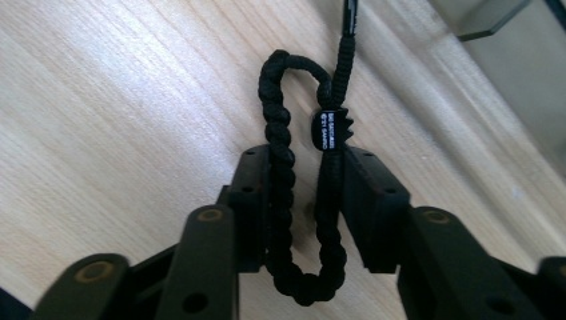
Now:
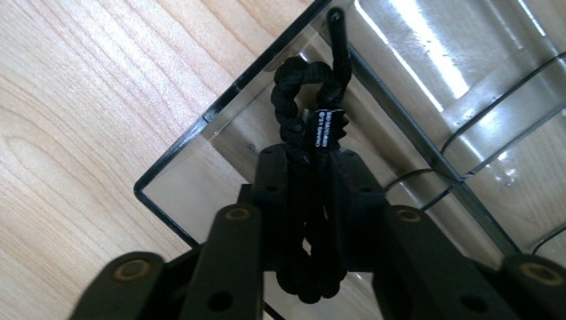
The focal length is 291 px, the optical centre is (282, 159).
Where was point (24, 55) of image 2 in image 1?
out of view
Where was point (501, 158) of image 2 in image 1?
out of view
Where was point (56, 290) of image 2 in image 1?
[112, 126]
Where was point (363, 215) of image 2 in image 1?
on the gripper
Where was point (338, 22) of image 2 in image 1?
moved
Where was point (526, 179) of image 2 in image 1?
out of view
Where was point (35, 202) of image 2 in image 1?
out of view
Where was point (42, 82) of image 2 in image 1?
out of view
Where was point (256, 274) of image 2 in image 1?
on the gripper
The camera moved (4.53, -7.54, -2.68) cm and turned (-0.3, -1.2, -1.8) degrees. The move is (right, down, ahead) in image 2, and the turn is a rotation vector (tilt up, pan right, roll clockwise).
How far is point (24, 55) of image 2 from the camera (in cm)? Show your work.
In image 1: out of view, so can't triangulate
Estimated depth ≈ 10.6 cm
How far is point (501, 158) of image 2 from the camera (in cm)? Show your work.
In image 1: out of view, so can't triangulate
Estimated depth ≈ 10.6 cm
